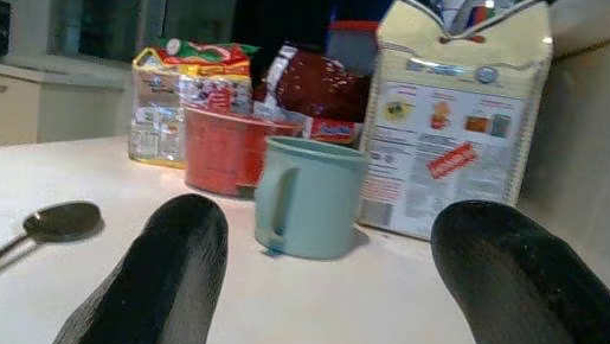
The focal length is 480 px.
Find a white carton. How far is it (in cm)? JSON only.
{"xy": [450, 129], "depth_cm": 43.6}
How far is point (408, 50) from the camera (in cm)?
44.6
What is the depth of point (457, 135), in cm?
43.5
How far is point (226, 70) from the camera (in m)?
0.60
